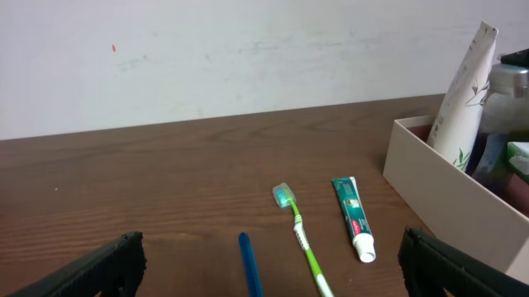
Counting sideways only, which of the white Pantene tube near column 456, row 124 or the small toothpaste tube near column 344, row 184 sits farther from the right side of the frame?
the small toothpaste tube
A lid slides in horizontally and hides the white Pantene tube near column 456, row 124 only after hiding the small toothpaste tube near column 344, row 184. From which side of the image does it enter: left or right?
left
